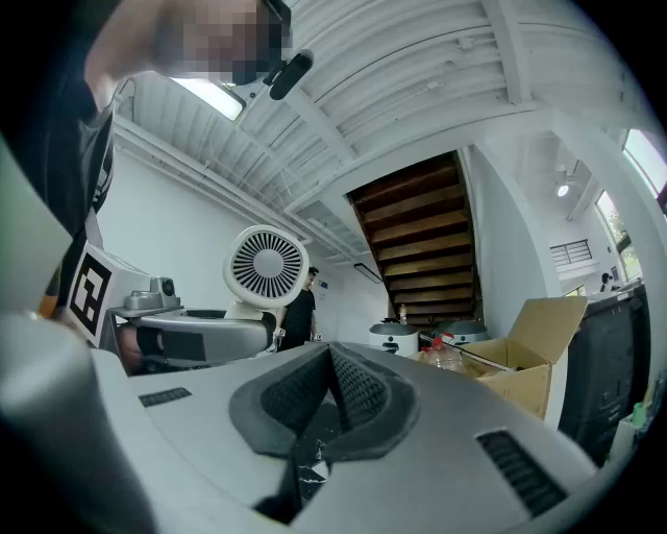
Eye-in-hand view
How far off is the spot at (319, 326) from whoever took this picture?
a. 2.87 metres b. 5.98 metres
a. 2.87 metres
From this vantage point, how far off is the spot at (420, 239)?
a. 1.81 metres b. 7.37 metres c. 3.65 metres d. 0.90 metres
a. 1.81 metres
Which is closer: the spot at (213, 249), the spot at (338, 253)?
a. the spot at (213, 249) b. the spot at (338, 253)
a. the spot at (213, 249)
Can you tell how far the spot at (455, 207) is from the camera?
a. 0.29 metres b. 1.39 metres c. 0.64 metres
b. 1.39 metres
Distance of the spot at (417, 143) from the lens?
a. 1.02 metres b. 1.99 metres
a. 1.02 metres
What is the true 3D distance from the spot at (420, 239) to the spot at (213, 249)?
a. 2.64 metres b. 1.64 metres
a. 2.64 metres
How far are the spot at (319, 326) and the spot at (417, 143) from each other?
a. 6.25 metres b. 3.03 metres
b. 3.03 metres
